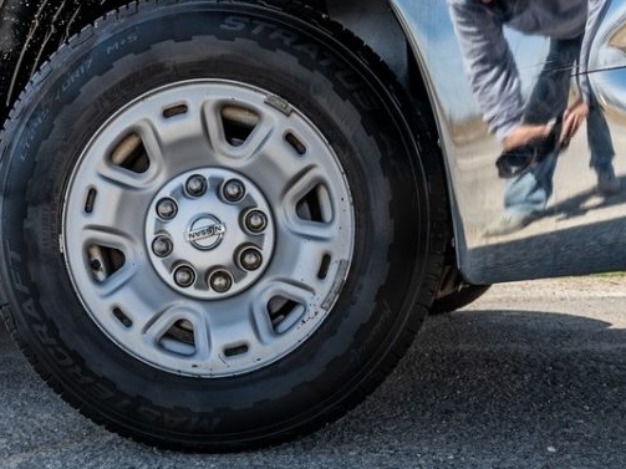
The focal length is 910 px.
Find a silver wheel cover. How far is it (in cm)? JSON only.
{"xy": [208, 229], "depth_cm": 148.9}
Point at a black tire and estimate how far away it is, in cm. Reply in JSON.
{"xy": [355, 139], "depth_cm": 144.3}
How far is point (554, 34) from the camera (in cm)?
130.0
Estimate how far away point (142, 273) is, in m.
1.52
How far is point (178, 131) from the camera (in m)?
1.49
